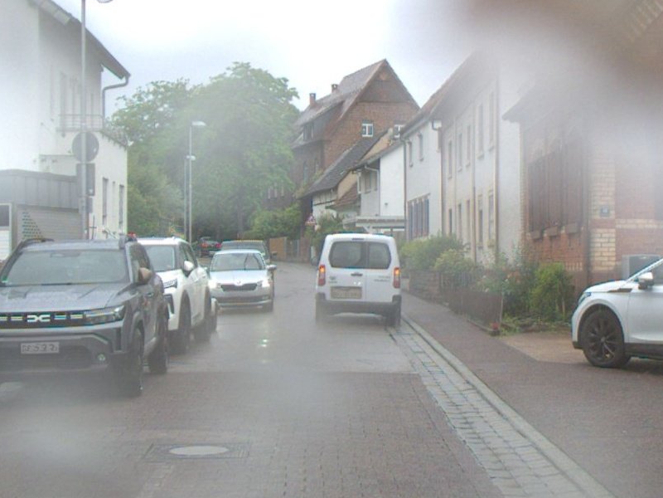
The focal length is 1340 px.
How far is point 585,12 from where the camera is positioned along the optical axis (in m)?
25.5

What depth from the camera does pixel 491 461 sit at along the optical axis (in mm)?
10057

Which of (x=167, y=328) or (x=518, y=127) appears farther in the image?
(x=518, y=127)

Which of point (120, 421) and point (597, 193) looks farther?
point (597, 193)

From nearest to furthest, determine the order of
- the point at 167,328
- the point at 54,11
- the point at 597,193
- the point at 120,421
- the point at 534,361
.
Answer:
the point at 120,421
the point at 167,328
the point at 534,361
the point at 597,193
the point at 54,11

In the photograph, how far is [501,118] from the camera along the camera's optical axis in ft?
120

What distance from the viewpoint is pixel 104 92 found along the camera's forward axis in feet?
151

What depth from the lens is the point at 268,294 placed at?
106 feet

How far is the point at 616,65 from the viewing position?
23769 millimetres

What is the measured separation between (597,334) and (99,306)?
679cm

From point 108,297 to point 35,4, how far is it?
2412 cm

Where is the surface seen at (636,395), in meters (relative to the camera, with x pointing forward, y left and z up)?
(14.30, -3.27, -1.49)

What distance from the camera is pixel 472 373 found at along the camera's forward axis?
1672 cm

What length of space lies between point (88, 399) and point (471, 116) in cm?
3131

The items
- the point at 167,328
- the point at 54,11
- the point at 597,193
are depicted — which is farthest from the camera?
the point at 54,11

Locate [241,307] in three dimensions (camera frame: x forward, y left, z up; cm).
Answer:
(3234, 216, -134)

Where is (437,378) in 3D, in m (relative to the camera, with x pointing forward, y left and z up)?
(16.74, -1.32, -1.54)

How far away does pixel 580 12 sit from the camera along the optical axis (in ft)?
84.1

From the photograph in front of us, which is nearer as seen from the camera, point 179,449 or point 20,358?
point 179,449

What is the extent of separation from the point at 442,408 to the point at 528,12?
2479cm

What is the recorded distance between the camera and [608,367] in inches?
658

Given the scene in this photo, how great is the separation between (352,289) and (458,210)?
22.0m

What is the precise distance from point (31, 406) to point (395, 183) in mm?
65159
